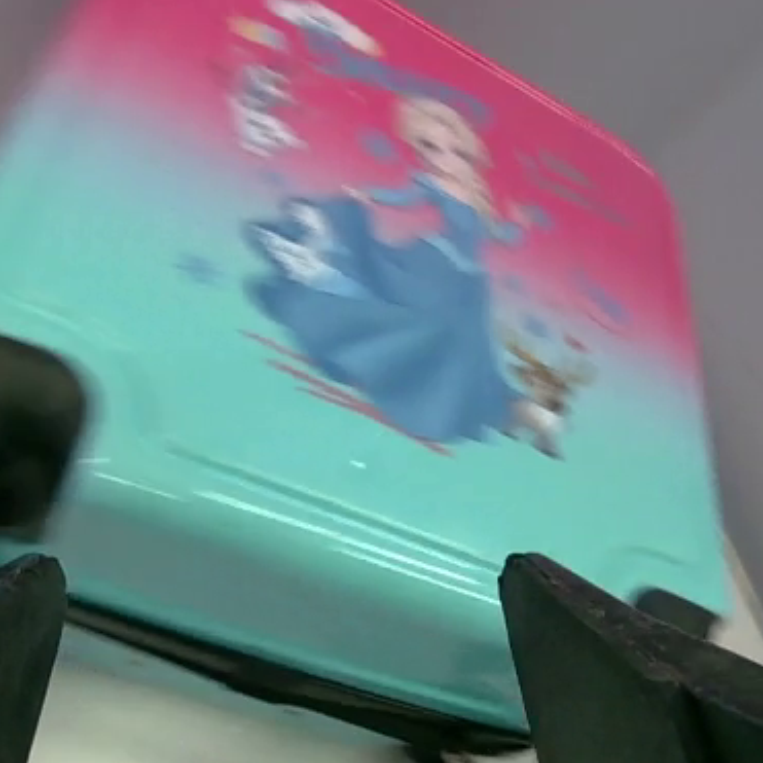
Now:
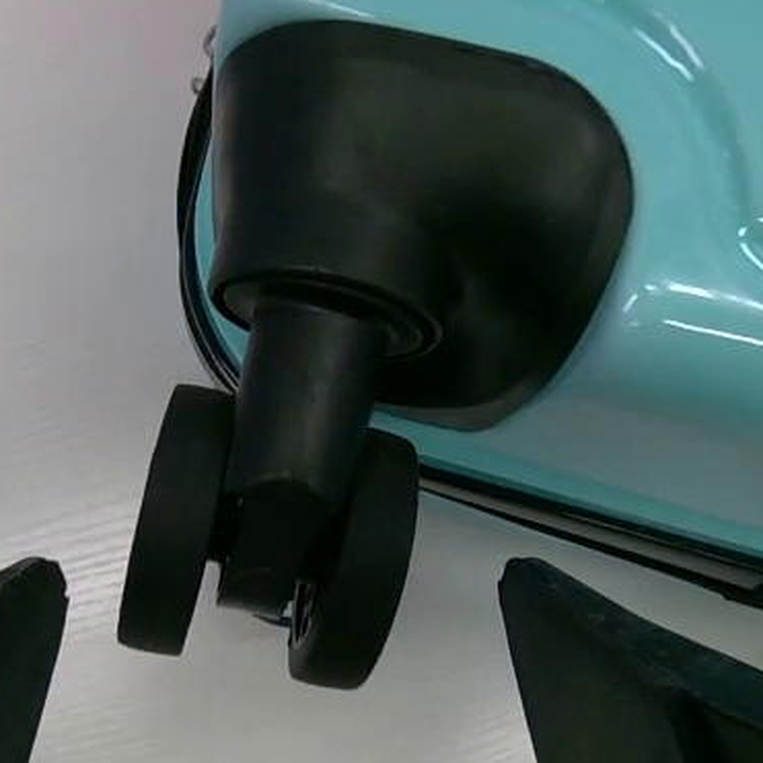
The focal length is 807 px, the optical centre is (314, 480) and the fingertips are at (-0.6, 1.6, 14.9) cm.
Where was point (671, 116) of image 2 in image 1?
[107, 378]
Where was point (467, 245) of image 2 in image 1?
[18, 430]
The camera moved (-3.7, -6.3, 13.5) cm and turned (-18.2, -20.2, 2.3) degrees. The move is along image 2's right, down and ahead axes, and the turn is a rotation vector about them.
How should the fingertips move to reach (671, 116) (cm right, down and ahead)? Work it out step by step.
In image 1: (107, 378)
Lens distortion: small
Corrected for the turn = (107, 378) rotated by (18.2, 20.2, -2.3) degrees = (383, 105)
Disparity in x = 383 − 671 = -288 px
Pixels from centre = 383 − 314 = 69 px
Depth = (focal length × move right − pixels from centre × move ahead) / disparity = (807 × (-3.7) − 69 × 13.5) / (-288) = (-2985.9 − 931.5) / (-288) = -3917.4 / (-288) = 13.6 cm
Right of the camera = (x − centre x) × depth / focal length = (671 − 314) × 13.6 / 807 = 6.0 cm
Down from the camera = (y − centre y) × depth / focal length = (116 − 480) × 13.6 / 807 = -6.1 cm
Offset = (right, down, depth) − fingertips = (6.0, -6.1, 13.6) − (-0.6, 1.6, 14.9) = (6.6, -7.7, -1.3) cm
Is that point where the fingertips would close? no
